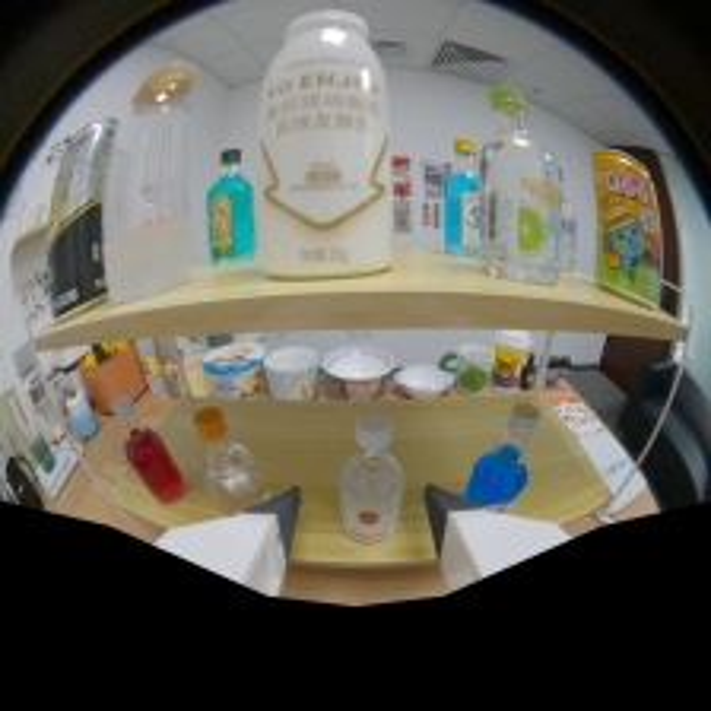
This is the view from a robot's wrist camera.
how far the small orange-capped bottle located at [223, 461] from the two-level wooden shelf located at [366, 287]
I need it in centimeters. Answer in JSON. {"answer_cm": 13.3}
Tell me whether the red label located at [363, 518] is closer to the camera than the teal bottle located at [230, 207]. Answer in JSON. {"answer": true}
Depth comparison between the large white jar located at [325, 150] and the red bottle located at [150, 461]: which is farther? Answer in JSON. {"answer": "red bottle"}
Next: depth of the blue bottle located at [499, 471] minus depth of the two-level wooden shelf located at [366, 287]. I need it in centimeters. Answer in JSON. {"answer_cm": 6.4}
Point [426, 192] is how far from the camera in centimeters? Answer in JSON. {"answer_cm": 157.4}
How far is the red bottle located at [150, 461] to point [439, 144] in centimeters? Answer in JSON. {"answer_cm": 212.1}
